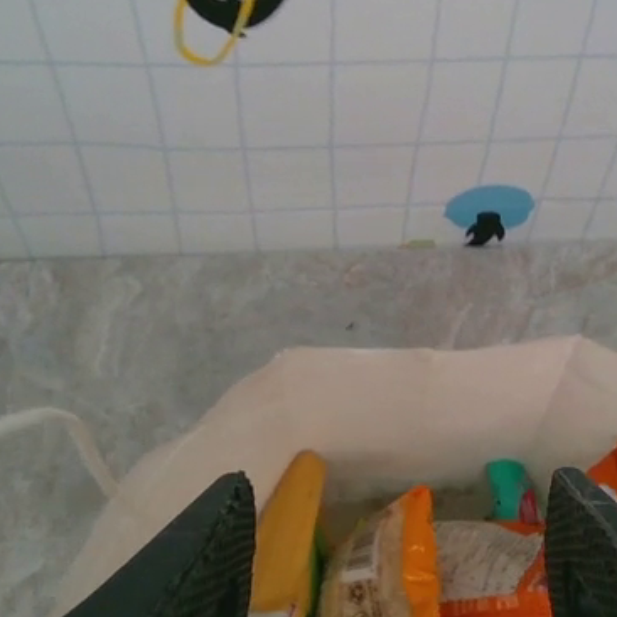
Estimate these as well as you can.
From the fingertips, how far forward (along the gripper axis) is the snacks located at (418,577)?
About 3.8in, forward only.

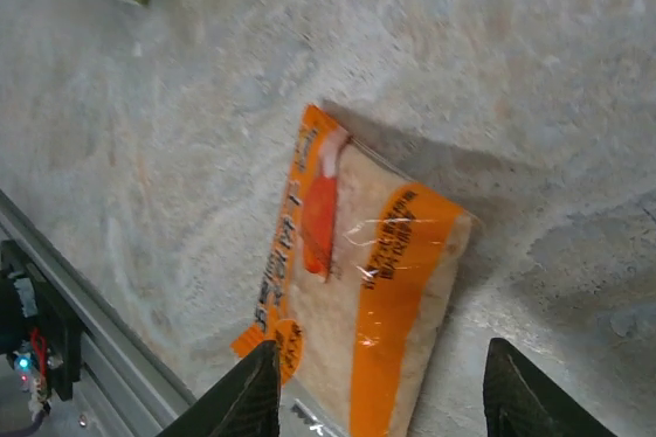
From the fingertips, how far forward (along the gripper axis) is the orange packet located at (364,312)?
About 1.0in, forward only.

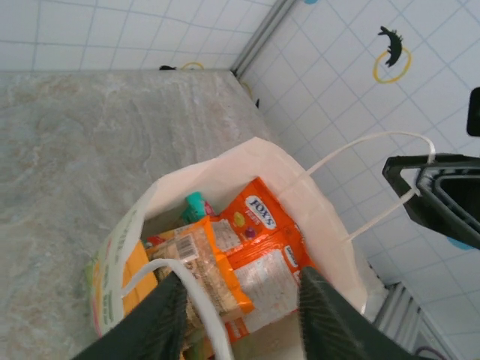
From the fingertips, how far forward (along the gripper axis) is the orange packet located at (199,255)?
About 5.3in, forward only.

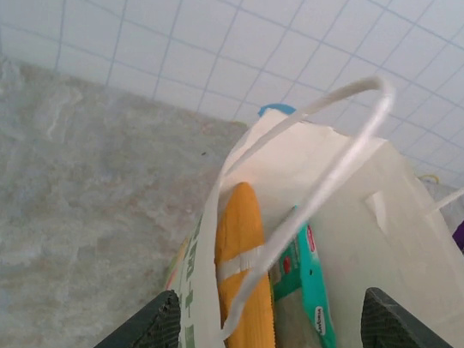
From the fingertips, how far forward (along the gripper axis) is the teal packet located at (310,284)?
About 6.0in, forward only.

